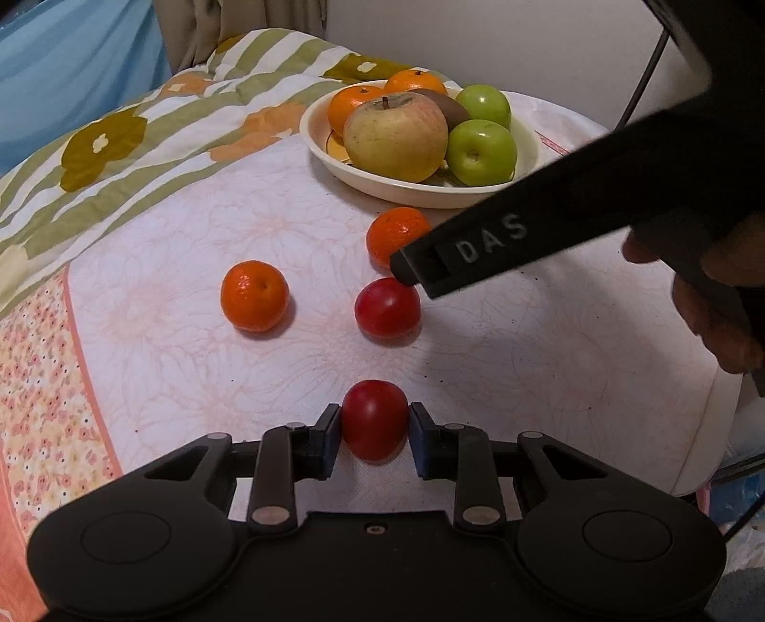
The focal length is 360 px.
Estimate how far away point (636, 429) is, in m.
0.165
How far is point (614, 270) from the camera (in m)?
0.226
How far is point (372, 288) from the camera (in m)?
0.178
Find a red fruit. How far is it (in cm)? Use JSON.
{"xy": [374, 419], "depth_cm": 13.7}
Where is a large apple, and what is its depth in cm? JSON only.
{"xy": [396, 135], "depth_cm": 19.6}
